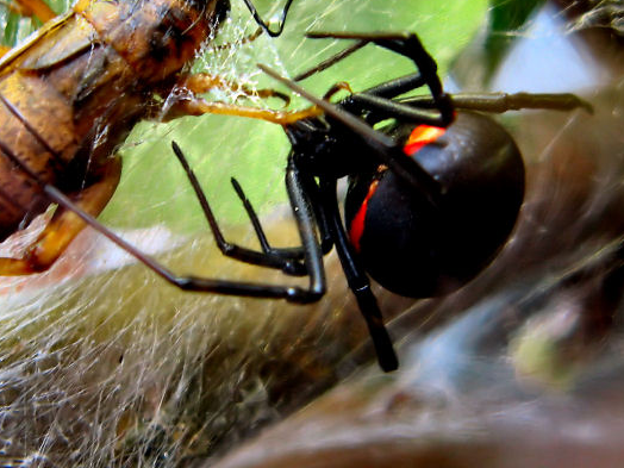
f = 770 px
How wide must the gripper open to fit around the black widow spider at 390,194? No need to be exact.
1 inch

